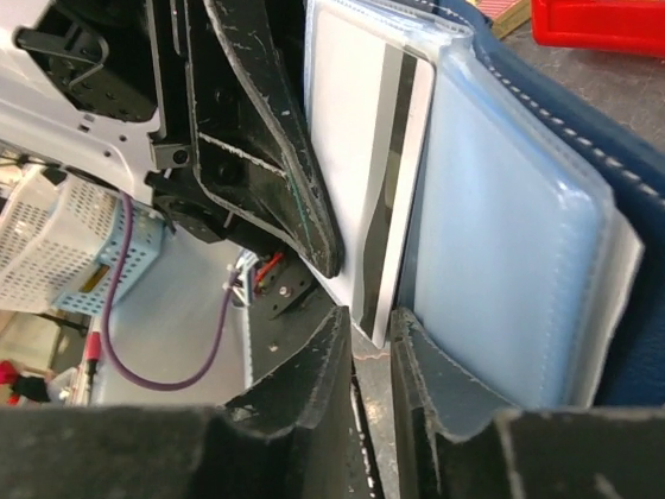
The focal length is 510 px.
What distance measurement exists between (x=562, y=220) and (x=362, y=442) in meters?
0.307

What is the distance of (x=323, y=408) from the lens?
0.077 m

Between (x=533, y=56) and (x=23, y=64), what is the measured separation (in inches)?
13.64

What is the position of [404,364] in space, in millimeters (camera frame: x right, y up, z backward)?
(14, -22, -98)

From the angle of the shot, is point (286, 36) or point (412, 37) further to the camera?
point (286, 36)

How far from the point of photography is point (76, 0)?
254 millimetres

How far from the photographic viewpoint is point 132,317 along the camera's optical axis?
32.90 inches

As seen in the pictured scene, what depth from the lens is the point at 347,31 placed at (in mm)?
132

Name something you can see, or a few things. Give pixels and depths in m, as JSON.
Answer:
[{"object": "light blue pocket", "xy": [504, 245], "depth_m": 0.096}, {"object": "light grey credit card", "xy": [363, 150], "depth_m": 0.139}]

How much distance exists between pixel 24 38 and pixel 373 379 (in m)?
0.299

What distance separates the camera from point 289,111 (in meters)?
0.167

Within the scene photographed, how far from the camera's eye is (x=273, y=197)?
0.190 m

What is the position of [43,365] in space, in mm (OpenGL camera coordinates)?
(-2390, -966, -4440)

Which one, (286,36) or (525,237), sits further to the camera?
(286,36)

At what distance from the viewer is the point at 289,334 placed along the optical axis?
1.556 ft

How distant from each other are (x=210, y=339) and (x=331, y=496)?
20.98 inches

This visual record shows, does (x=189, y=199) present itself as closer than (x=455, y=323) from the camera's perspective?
No

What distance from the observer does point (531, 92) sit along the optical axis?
0.090 meters
